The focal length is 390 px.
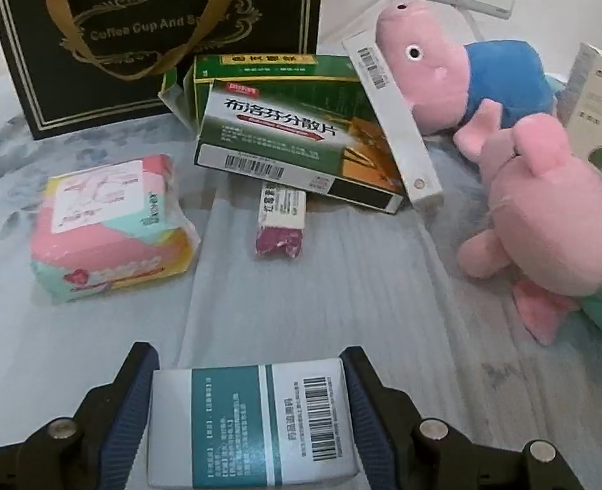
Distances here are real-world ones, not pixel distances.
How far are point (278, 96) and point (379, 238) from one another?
0.128 meters

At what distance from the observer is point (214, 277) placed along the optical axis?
22.3 centimetres

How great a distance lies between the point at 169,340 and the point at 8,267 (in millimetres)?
131

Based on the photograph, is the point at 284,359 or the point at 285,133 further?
the point at 285,133

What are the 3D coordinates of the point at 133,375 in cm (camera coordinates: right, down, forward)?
(-4.4, 3.6, 9.5)

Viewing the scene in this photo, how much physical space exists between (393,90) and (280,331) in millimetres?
176

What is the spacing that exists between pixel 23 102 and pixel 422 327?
366mm

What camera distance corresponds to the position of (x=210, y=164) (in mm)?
229

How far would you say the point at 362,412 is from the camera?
3.82 inches

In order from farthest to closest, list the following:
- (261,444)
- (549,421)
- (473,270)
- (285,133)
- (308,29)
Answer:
(308,29) > (285,133) > (473,270) > (549,421) > (261,444)

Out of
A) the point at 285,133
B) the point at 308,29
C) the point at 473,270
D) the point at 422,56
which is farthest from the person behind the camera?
the point at 308,29

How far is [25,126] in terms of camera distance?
12.38 inches

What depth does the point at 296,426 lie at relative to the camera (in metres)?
0.100

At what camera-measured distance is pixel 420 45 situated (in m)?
0.284

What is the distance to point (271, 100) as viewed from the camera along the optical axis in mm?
274

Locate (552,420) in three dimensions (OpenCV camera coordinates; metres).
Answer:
(0.153, 0.100, 0.180)

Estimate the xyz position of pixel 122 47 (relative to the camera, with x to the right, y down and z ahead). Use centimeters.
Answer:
(-14.1, -16.5, 27.0)

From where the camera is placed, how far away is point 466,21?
448mm

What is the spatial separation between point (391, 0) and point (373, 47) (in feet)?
0.817

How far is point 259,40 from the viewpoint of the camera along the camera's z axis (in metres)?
0.311

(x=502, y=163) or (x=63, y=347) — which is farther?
(x=502, y=163)

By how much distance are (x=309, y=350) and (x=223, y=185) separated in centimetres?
13.5

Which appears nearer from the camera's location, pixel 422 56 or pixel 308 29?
pixel 422 56
